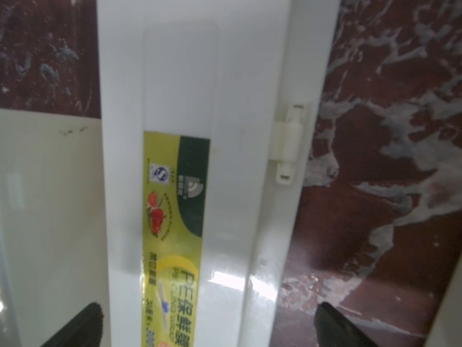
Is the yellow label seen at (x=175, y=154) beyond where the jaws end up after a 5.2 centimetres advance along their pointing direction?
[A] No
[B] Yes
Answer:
A
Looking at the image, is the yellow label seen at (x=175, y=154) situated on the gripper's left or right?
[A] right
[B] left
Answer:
B
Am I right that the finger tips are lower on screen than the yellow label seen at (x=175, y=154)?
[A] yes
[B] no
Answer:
A
